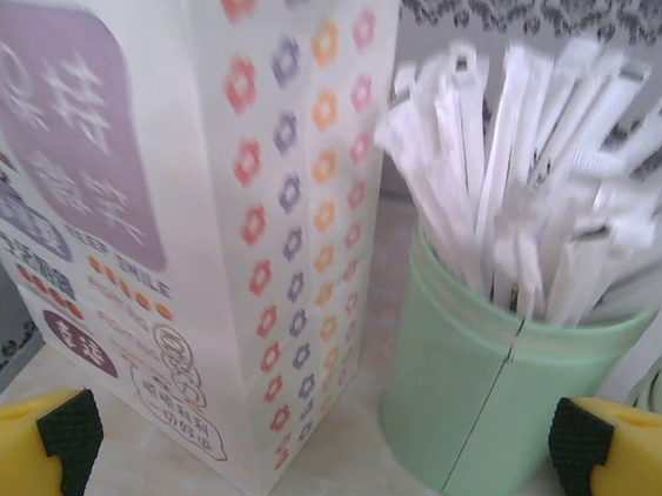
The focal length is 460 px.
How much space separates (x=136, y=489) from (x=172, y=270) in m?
0.179

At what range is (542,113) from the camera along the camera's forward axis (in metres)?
0.221

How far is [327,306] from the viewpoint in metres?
0.234

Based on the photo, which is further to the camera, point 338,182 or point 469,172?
point 469,172

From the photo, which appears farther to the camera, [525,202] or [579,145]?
[579,145]

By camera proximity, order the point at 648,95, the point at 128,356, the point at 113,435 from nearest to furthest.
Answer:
the point at 128,356 → the point at 113,435 → the point at 648,95

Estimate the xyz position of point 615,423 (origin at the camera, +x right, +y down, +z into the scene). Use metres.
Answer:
(0.048, 0.030, 0.078)

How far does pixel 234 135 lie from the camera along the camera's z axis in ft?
0.428

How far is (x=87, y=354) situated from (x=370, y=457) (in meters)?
0.190

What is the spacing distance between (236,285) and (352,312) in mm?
117

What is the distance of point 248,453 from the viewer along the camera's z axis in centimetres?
22.8

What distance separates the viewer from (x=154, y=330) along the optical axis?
0.199m

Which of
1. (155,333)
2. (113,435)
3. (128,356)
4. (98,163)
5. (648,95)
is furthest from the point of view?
(648,95)

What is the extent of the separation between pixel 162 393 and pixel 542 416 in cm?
18.8

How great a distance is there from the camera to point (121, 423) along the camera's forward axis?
11.67 inches

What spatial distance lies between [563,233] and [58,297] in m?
0.251

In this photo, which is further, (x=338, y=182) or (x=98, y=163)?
(x=338, y=182)

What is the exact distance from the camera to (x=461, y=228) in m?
0.159

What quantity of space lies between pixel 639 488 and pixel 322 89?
0.134m

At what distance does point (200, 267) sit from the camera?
0.500 ft

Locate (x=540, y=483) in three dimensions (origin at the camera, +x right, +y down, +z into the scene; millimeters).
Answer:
(125, 141, 276)

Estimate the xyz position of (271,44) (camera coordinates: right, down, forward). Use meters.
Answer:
(-0.017, -0.056, 0.127)

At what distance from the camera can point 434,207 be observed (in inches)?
6.15
